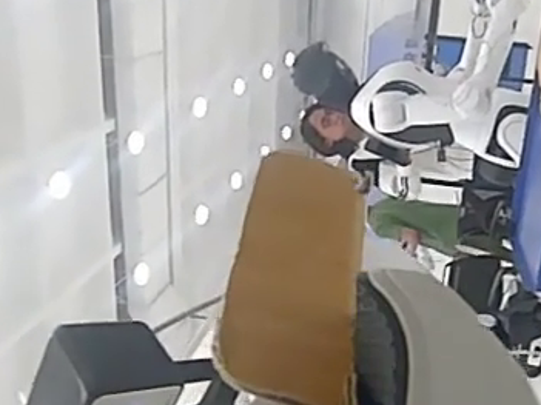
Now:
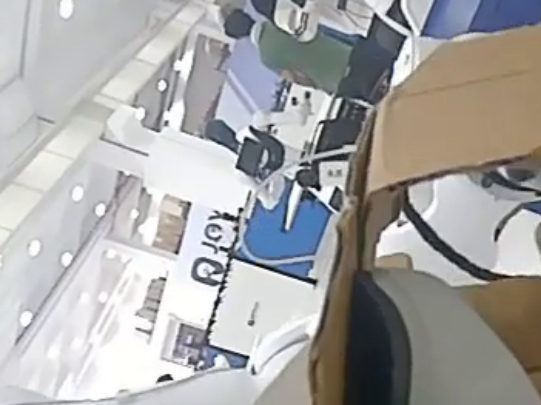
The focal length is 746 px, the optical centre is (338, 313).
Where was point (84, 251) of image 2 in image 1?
out of view
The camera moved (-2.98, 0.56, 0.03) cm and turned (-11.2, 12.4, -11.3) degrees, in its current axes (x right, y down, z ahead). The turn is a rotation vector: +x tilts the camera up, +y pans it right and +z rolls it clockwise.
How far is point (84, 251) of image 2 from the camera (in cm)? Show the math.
Same point in image 1: out of view, so can't triangulate
Estimated depth ≈ 607.6 cm
